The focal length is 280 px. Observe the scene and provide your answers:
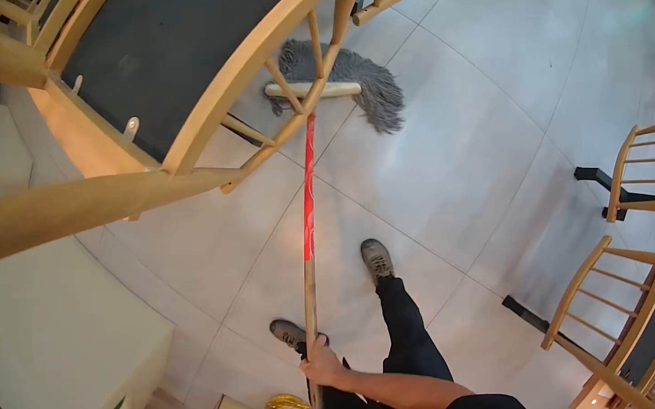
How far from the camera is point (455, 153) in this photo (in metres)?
1.049

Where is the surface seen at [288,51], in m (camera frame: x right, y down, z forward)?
(-0.172, -0.608, 0.998)

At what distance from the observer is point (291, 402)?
1171 millimetres

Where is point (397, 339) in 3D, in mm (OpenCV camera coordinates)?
(177, 356, 658)

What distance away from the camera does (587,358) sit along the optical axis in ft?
1.431

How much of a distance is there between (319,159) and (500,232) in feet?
2.804

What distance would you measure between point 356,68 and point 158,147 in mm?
901

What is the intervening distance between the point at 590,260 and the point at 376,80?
107.3 centimetres

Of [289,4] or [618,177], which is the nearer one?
[289,4]

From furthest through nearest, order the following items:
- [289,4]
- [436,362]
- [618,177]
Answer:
[618,177] → [436,362] → [289,4]

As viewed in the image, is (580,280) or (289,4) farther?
(580,280)

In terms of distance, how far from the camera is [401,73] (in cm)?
102.5

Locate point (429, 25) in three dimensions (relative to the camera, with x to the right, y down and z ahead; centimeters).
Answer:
(42.6, -79.8, 99.2)

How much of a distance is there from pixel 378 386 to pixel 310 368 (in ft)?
0.482

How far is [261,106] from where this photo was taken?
1040 mm

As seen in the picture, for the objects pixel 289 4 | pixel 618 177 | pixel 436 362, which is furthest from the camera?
pixel 618 177

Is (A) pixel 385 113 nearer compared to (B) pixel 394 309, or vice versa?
(B) pixel 394 309

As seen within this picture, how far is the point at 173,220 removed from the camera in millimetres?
1045

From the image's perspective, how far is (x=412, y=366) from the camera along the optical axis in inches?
20.89

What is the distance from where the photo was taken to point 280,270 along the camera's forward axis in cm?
113.3

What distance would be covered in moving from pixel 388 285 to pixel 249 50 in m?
0.875

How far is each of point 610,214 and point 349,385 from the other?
1030 mm

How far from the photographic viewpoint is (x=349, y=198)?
3.520 feet
